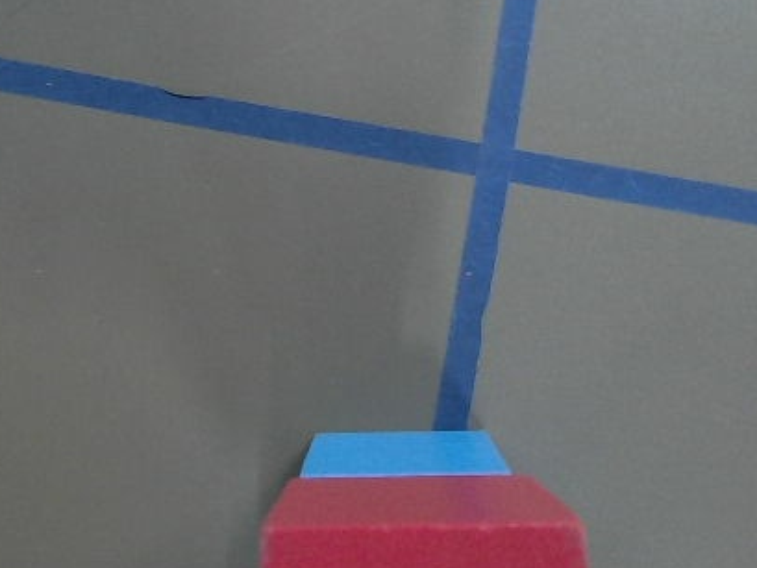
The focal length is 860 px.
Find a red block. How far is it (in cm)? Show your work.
Pixel: (363, 548)
Opposite edges: (263, 548), (583, 548)
Size in pixels = 583 - 263 = 320 px
Actual size ≈ 5.2 cm
Depth = focal length * actual size / size in pixels = 860 * 5.2 / 320 = 14.0 cm
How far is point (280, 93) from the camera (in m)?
0.259
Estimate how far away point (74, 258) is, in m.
0.255
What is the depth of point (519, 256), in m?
0.254
